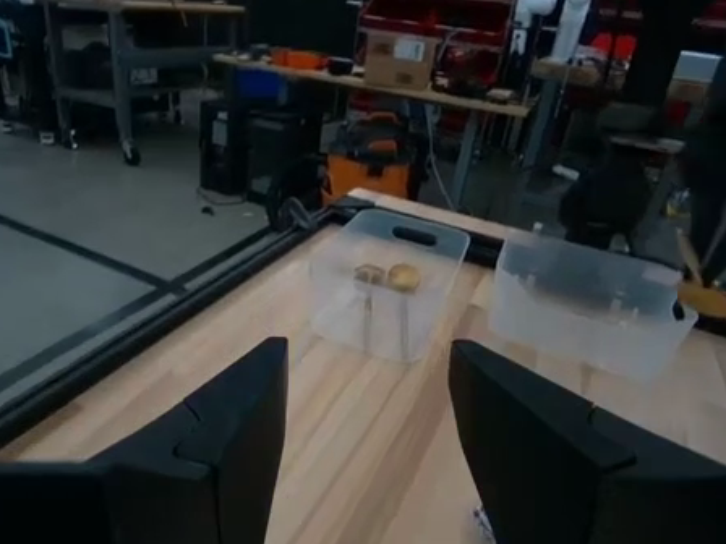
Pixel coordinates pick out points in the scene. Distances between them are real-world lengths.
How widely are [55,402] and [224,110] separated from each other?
2.892m

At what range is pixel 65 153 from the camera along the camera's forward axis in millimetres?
3454

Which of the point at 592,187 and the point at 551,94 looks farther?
the point at 551,94

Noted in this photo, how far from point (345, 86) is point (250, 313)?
245.6 centimetres

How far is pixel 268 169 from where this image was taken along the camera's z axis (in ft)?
9.879

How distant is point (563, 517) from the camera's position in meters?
0.068

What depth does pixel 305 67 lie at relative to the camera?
9.690ft

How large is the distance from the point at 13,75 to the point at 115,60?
0.892 metres

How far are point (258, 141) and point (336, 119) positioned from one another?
68.0 cm

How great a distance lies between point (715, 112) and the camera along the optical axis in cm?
31.9

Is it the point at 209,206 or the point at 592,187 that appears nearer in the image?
the point at 592,187

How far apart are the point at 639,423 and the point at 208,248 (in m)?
2.276

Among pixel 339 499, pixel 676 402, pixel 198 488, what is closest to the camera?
pixel 198 488

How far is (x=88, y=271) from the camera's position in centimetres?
218.2

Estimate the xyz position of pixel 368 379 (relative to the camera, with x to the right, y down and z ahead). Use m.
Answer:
(0.004, 0.102, 0.499)

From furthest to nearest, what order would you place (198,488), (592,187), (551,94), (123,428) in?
1. (551,94)
2. (592,187)
3. (123,428)
4. (198,488)

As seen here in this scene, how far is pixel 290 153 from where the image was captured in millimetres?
2966

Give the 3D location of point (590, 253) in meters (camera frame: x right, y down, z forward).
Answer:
(0.280, -0.023, 0.665)

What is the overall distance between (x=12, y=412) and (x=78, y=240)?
231.4cm

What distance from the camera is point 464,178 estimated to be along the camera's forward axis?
10.177ft

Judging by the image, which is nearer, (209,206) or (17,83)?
(209,206)

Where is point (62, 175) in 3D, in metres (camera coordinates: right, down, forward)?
(-1.848, -0.592, 3.098)

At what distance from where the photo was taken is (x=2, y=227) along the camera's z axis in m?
2.420
